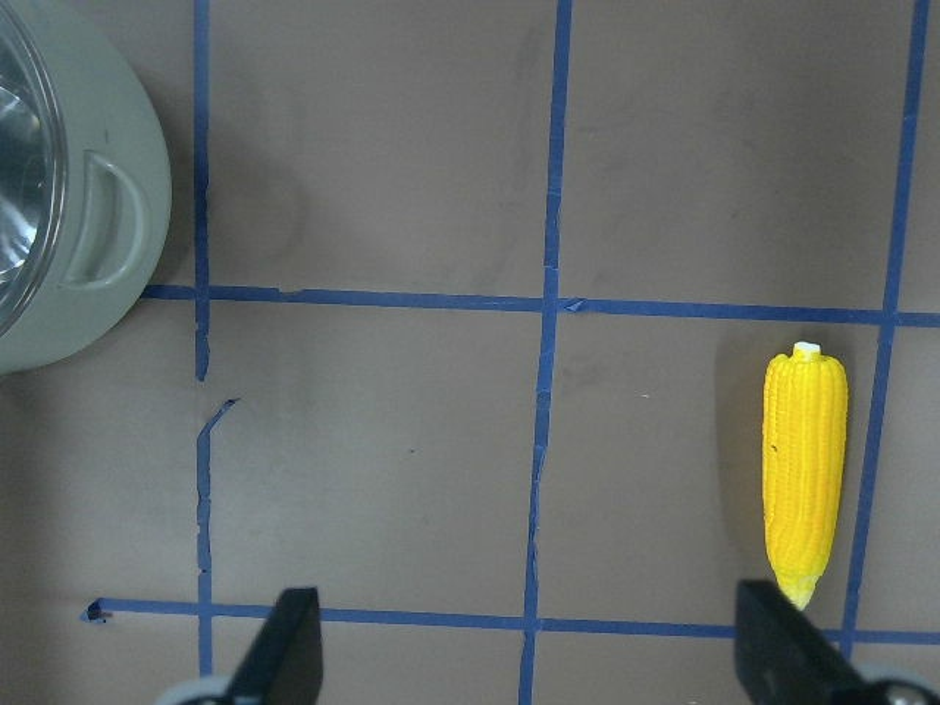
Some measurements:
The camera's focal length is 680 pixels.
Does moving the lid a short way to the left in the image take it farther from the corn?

yes

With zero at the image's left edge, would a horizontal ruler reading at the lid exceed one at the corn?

no

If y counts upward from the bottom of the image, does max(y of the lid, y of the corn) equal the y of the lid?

yes

